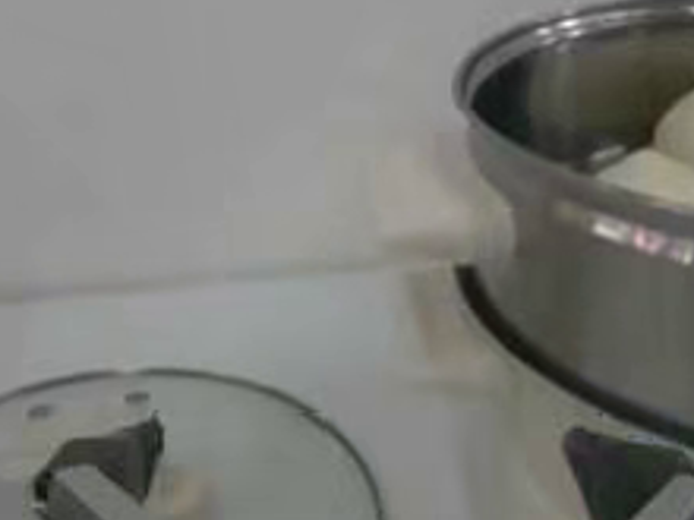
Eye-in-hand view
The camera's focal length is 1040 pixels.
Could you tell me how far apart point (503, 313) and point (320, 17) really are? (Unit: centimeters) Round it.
They're about 34 cm apart.
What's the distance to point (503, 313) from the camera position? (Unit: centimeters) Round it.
It's about 37 cm away.
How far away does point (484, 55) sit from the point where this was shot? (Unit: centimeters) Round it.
Its depth is about 42 cm.
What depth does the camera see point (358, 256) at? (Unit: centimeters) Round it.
Its depth is about 74 cm.
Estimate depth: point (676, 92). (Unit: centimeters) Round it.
Maybe 48 cm.
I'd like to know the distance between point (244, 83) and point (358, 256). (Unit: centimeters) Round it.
I get 15 cm.
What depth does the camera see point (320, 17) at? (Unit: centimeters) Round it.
66 cm from the camera.
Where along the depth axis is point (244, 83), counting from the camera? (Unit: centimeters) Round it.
Somewhere near 67 cm.
